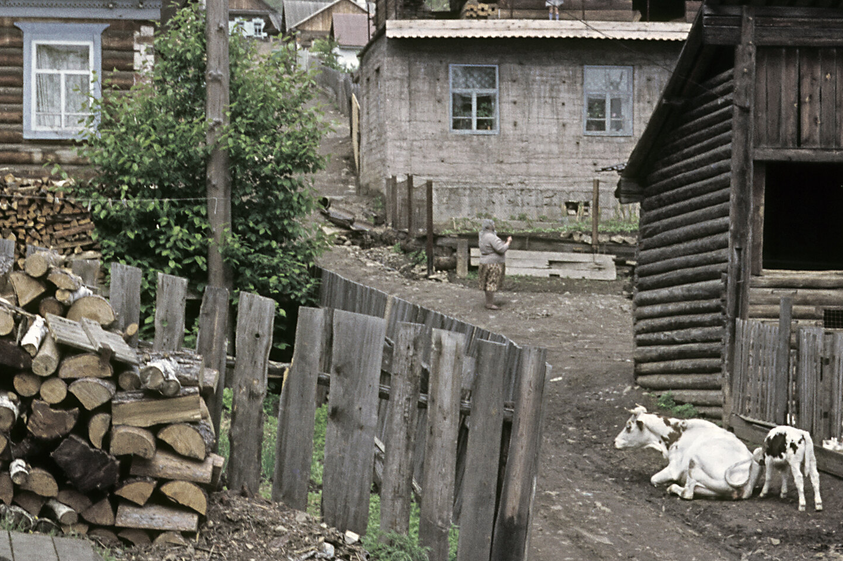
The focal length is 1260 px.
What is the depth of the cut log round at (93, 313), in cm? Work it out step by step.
Opposite edges: (69, 307), (114, 317)
Real span: about 34.3 cm
Span in the image = sqrt((114 - 69)^2 + (317 - 307)^2) = 46 px
Distance = focal length * real span / span in the image = 1260 * 34.3 / 46 = 939.5 cm
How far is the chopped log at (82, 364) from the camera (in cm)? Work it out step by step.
Opposite edges: (58, 370), (112, 367)
Real span: about 34.8 cm
Span in the image = sqrt((112 - 58)^2 + (370 - 367)^2) = 54 px
Distance = focal length * real span / span in the image = 1260 * 34.8 / 54 = 812.0 cm
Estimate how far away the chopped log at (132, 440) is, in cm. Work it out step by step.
Opposite edges: (109, 443), (156, 443)
Real span: about 29.9 cm
Span in the image = 156 - 109 = 47 px
Distance = focal length * real span / span in the image = 1260 * 29.9 / 47 = 801.6 cm
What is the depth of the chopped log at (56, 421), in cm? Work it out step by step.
Opposite edges: (28, 417), (74, 426)
Real span: about 29.6 cm
Span in the image = sqrt((74 - 28)^2 + (426 - 417)^2) = 47 px
Distance = focal length * real span / span in the image = 1260 * 29.6 / 47 = 793.5 cm
